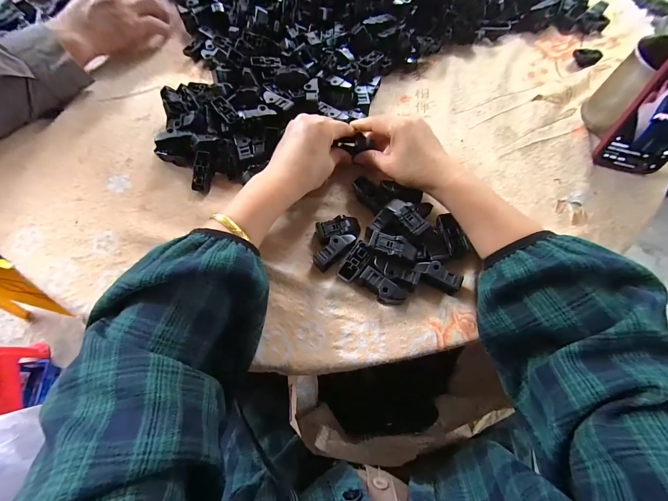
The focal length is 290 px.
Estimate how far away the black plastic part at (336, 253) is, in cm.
31.2
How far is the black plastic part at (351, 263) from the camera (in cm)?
30.7
